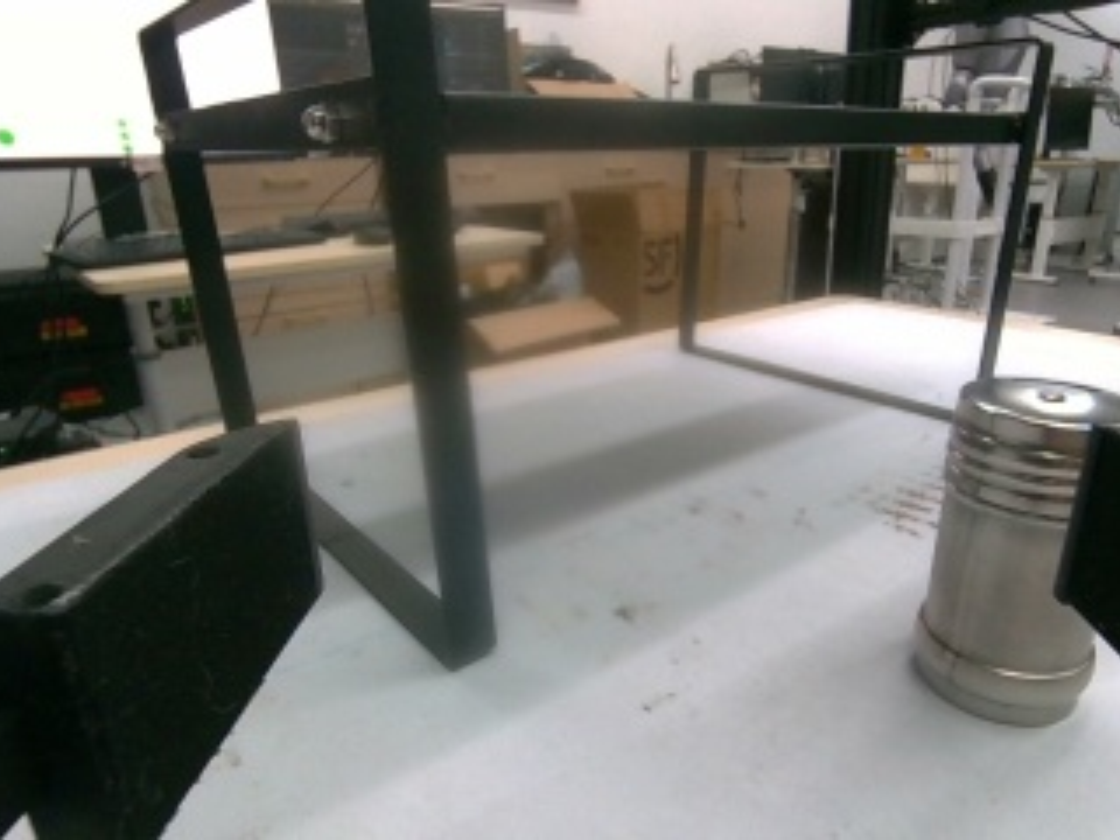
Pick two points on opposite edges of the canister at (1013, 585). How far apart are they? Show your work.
Real span ~ 8.4 cm
Opposite edges: (985, 714), (1058, 383)
Span in pixels = sqrt((1058 - 985)**2 + (714 - 383)**2) = 339 px
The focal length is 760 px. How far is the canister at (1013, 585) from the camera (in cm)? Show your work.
Depth = focal length * real span / span in pixels = 760 * 8.4 / 339 = 18.8 cm
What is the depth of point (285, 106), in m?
0.196
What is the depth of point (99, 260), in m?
1.194
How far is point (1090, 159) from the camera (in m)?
3.694
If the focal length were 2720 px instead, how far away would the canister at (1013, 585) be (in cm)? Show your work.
Depth = focal length * real span / span in pixels = 2720 * 8.4 / 339 = 67.4 cm
